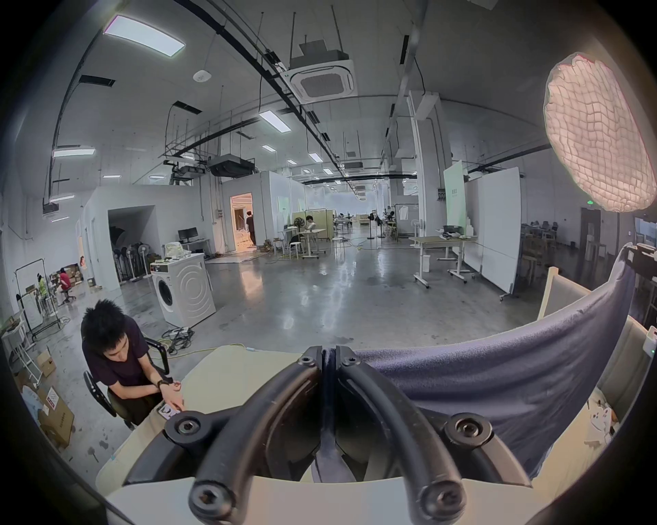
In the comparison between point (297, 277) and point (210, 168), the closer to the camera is point (297, 277).
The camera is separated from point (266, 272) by 426 centimetres.
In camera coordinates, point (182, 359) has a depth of 137 centimetres.
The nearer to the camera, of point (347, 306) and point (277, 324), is point (277, 324).
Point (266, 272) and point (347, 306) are 243 centimetres apart.
